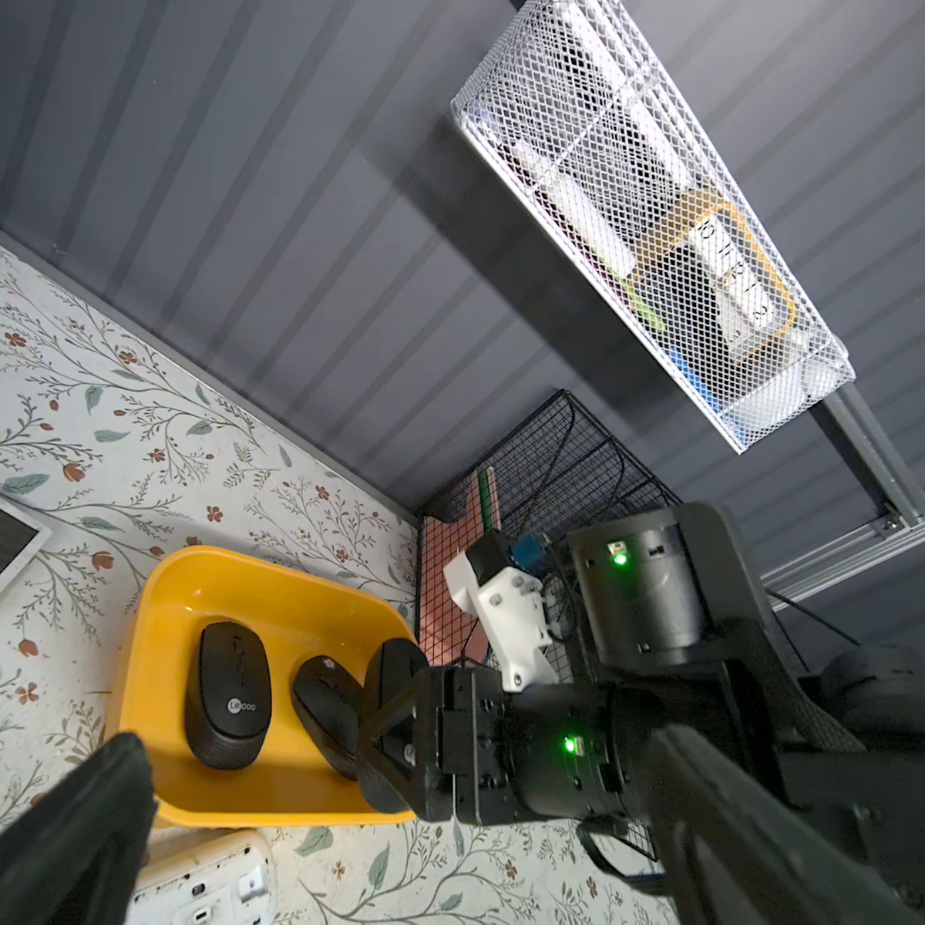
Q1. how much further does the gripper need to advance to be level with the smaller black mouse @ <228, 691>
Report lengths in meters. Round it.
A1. 0.19 metres

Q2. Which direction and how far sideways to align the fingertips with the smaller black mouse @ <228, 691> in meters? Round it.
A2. 0.12 metres left

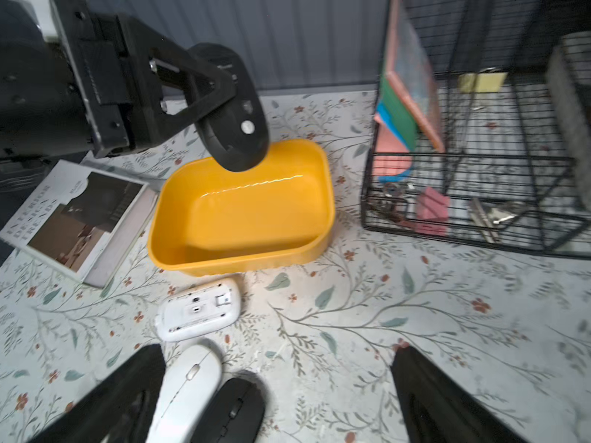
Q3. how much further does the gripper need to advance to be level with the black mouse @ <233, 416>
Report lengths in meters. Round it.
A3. 0.08 metres

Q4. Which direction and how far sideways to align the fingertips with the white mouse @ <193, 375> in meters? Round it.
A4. 0.10 metres left

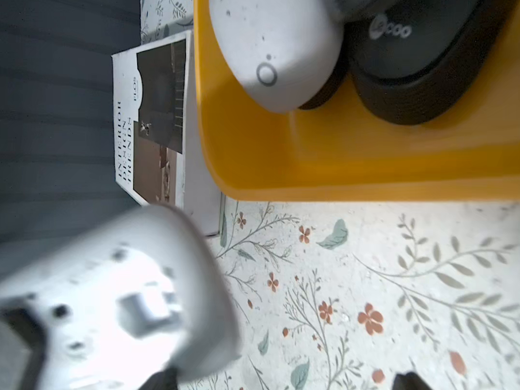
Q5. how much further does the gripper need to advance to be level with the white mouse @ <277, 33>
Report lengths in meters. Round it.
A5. 0.09 metres

